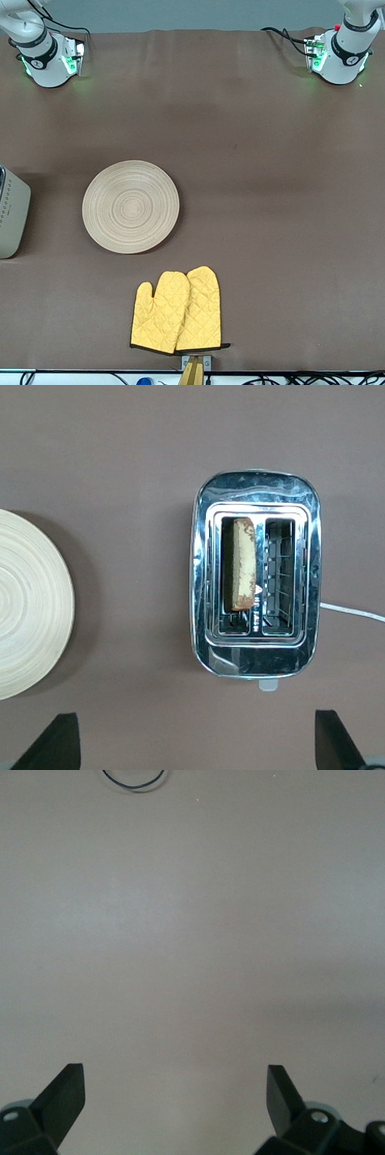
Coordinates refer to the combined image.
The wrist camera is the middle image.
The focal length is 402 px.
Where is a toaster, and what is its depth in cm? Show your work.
Position in the image: (254, 575)
Opposite edges: (254, 470), (254, 679)
Apparent size = 679 - 470 = 209 px
Physical size ≈ 24.8 cm
Distance from the camera = focal length × physical size / apparent size = 402 × 24.8 / 209 = 47.7 cm
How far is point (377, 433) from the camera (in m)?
0.651
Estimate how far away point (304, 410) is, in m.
0.646
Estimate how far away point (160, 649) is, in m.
0.655
